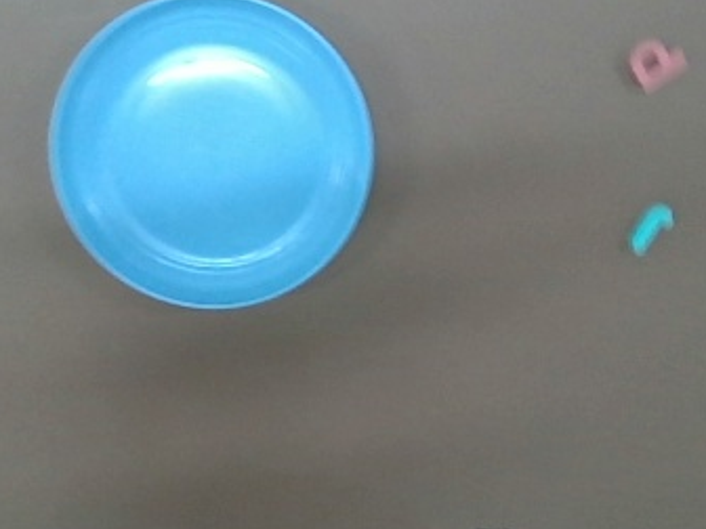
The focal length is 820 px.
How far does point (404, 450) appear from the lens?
1.933 feet

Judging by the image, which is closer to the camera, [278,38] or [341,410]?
[278,38]

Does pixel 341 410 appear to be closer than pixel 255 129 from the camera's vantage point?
No

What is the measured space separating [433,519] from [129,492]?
0.222m

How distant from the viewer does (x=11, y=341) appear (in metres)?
0.540

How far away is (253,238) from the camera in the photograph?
53.2cm

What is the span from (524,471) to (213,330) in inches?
9.72

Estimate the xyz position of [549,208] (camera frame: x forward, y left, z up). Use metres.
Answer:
(0.555, -0.130, 0.037)

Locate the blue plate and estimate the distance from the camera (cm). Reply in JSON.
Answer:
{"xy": [213, 152], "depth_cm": 51.7}

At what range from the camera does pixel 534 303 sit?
0.571 meters

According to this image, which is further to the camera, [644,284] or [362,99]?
[644,284]

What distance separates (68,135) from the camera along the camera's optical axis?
492mm

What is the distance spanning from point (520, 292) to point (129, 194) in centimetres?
27.1

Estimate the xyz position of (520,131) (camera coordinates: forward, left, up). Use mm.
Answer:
(539, -108, 87)

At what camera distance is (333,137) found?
1.693 feet

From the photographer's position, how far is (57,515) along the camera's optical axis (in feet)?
1.892

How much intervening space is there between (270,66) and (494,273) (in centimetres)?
20.5

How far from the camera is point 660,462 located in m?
0.612
